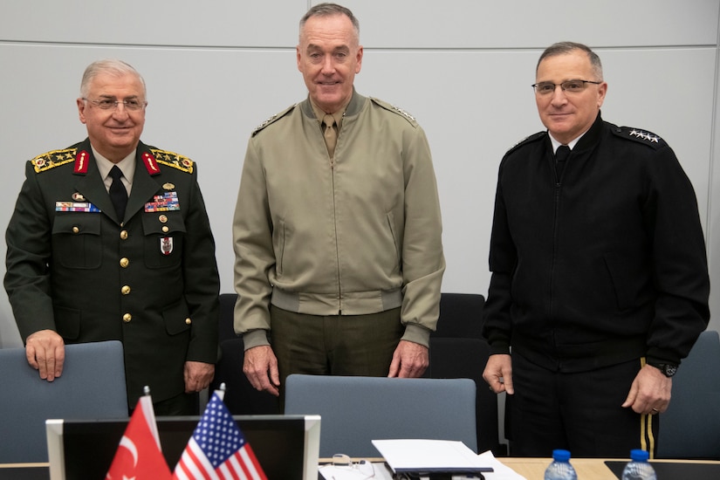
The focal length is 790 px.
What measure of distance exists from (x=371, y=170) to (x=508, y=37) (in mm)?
1911

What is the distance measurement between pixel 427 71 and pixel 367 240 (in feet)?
6.08

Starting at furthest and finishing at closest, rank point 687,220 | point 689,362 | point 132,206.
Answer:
1. point 689,362
2. point 132,206
3. point 687,220

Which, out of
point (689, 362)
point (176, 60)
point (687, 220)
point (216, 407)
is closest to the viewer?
point (216, 407)

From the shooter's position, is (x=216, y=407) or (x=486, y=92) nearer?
(x=216, y=407)

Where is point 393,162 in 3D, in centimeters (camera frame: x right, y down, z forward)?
(11, -25, 257)

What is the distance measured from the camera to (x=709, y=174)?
420 cm

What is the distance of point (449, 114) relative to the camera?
13.7ft

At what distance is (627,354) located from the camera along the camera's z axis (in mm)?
2287

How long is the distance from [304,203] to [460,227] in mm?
1840

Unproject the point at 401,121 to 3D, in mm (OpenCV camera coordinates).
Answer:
(136, -393, 2635)

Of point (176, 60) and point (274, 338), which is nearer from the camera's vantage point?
point (274, 338)

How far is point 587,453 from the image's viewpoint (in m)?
2.28

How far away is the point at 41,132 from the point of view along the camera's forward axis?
4.08m

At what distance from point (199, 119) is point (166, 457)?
2.92m

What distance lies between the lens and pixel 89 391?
7.64 ft

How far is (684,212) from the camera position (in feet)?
7.25

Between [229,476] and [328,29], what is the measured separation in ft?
5.14

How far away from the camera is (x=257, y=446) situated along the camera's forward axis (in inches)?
56.6

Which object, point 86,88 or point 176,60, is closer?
point 86,88

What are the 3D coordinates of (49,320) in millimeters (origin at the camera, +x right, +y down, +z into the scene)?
(-969, 252, 2471)

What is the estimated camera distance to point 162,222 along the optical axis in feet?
8.64

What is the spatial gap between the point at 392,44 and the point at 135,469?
10.4 ft
